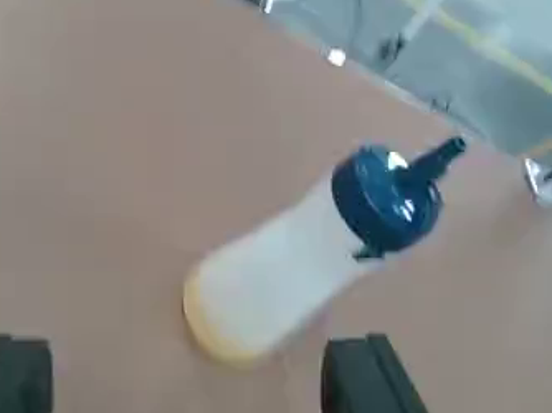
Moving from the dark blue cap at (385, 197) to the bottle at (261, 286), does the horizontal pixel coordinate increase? no
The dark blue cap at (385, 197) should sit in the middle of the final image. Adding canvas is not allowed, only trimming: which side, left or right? left
